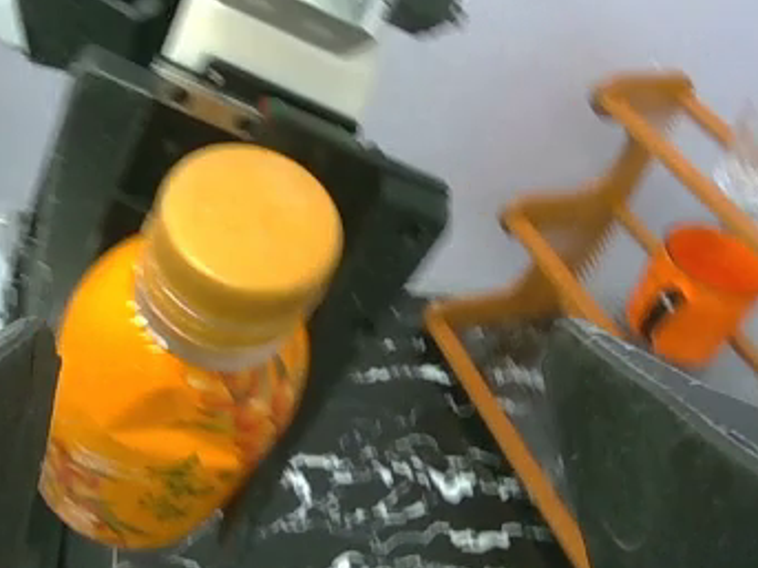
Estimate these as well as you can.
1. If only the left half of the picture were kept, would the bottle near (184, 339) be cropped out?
no
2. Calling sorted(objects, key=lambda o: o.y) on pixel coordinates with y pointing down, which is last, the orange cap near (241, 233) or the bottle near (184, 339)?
the bottle
